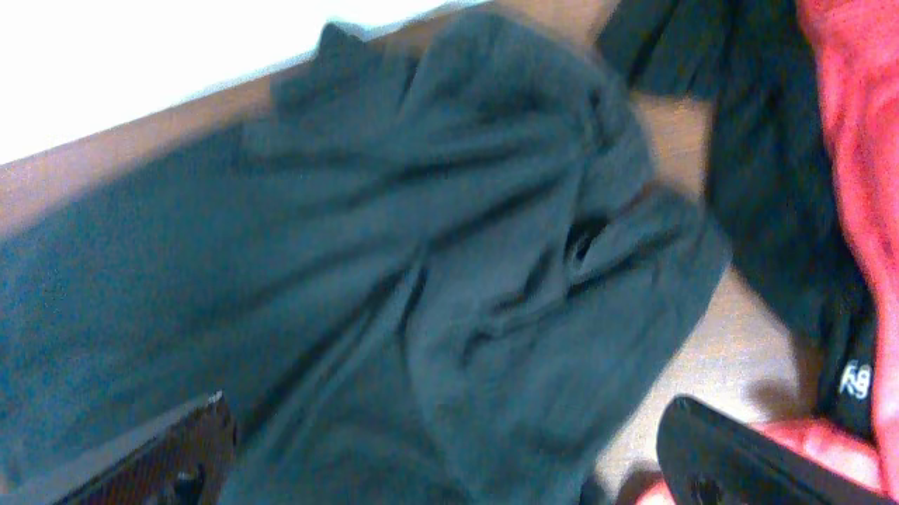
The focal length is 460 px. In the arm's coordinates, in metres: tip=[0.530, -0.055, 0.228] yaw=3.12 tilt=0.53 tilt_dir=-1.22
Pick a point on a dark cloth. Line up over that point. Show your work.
Dark cloth: pixel (391, 264)
Spot straight below the gripper: (515, 320)
Error right in the picture ≈ -0.094 m
Error up in the picture ≈ 0.040 m
Picture right, in the arm's axes = (cos(yaw), sin(yaw)) = (cos(3.12), sin(3.12)) = (-1.000, 0.022)
Picture up, in the arm's axes = (-sin(yaw), cos(yaw)) = (-0.022, -1.000)
Move = error right * picture right + error up * picture up = -0.094 * (-1.000, 0.022) + 0.040 * (-0.022, -1.000) = (0.093, -0.042) m
Target = tip + move = (0.530, -0.055) + (0.093, -0.042) = (0.623, -0.097) m
Distance to move = sqrt(0.093^2 + (-0.042)^2) = 0.102 m
Already lined up (within 0.02 m)? 0.102 >= 0.02, so no
